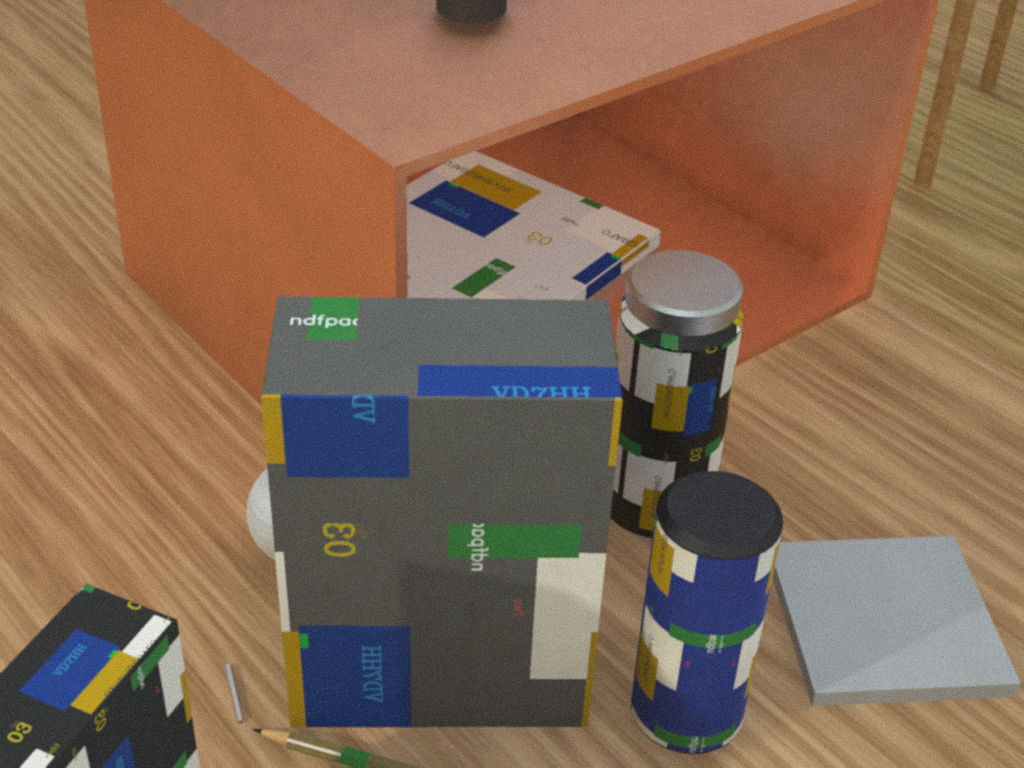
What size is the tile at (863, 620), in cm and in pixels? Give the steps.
True span ≈ 10.4 cm
Edge pixels: (787, 624), (989, 615)
Apparent span = sqrt((989 - 787)^2 + (624 - 615)^2) = 202 px
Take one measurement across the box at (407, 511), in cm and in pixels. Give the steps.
True span ≈ 13.8 cm
Edge pixels: (271, 511), (610, 511)
Apparent span = 610 - 271 = 339 px
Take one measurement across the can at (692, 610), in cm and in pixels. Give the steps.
True span ≈ 5.1 cm
Edge pixels: (644, 604), (763, 620)
Apparent span = sqrt((763 - 644)^2 + (620 - 604)^2) = 120 px
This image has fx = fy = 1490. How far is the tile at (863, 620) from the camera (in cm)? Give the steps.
Distance = focal length * true span / apparent span = 1490 * 10.4 / 202 = 76.7 cm
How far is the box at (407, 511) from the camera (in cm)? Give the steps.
Distance = focal length * true span / apparent span = 1490 * 13.8 / 339 = 60.7 cm
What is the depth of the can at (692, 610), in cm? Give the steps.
Distance = focal length * true span / apparent span = 1490 * 5.1 / 120 = 63.3 cm
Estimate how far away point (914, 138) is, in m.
2.40
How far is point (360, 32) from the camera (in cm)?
74.9
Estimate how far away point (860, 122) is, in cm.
92.2
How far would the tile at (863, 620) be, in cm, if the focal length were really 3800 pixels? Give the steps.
Distance = focal length * true span / apparent span = 3800 * 10.4 / 202 = 195.6 cm
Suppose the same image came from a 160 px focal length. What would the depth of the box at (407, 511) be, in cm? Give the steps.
Distance = focal length * true span / apparent span = 160 * 13.8 / 339 = 6.5 cm
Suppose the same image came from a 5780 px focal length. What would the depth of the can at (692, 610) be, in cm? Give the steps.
Distance = focal length * true span / apparent span = 5780 * 5.1 / 120 = 245.6 cm
